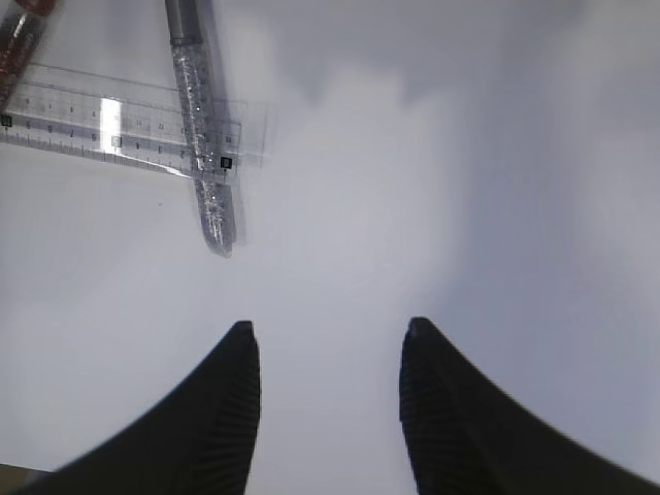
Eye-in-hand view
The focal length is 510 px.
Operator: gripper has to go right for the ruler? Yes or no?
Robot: No.
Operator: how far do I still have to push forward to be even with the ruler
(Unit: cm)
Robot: 13.7 centimetres.
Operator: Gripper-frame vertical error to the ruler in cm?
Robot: 2.1 centimetres up.
